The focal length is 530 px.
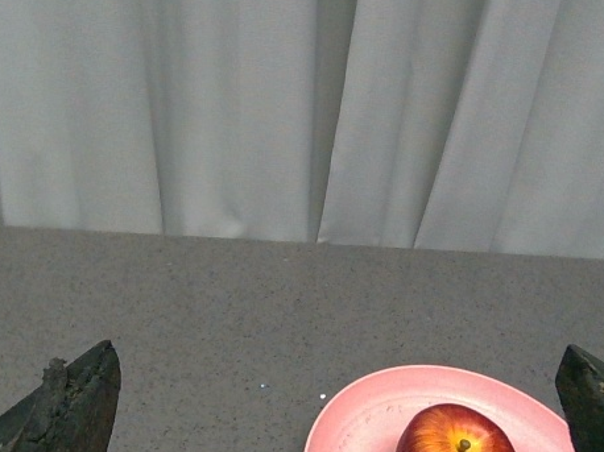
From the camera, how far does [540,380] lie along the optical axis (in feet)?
1.66

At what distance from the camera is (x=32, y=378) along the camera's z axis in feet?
1.47

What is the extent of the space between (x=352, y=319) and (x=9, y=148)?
0.45m

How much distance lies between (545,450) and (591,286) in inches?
12.62

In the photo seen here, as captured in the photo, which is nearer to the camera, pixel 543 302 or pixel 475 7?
pixel 475 7

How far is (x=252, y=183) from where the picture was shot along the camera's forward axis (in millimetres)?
650

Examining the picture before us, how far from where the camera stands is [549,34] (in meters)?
0.56

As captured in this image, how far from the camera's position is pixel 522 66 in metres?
0.57

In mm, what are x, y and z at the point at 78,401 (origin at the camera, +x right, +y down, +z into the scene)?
(-34, 27, 78)

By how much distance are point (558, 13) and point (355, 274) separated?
35.1 cm

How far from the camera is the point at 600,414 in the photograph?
0.09m

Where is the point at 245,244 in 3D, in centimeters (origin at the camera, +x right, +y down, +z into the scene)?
(-7.2, 2.4, 67.6)

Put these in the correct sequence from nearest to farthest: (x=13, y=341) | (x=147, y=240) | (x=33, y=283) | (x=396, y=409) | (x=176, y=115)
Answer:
(x=396, y=409) < (x=13, y=341) < (x=33, y=283) < (x=176, y=115) < (x=147, y=240)

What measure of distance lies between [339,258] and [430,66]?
247 mm

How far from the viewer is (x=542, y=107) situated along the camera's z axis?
615 millimetres

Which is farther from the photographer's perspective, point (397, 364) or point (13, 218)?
point (13, 218)

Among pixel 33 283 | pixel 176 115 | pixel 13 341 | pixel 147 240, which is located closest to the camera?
pixel 13 341

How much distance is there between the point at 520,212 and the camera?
684 mm

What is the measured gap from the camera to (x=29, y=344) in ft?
1.59

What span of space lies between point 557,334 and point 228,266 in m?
0.38

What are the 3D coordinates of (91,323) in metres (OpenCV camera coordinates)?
(-0.212, 0.099, 0.518)

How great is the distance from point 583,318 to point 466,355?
6.93 inches

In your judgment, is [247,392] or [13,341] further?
[13,341]
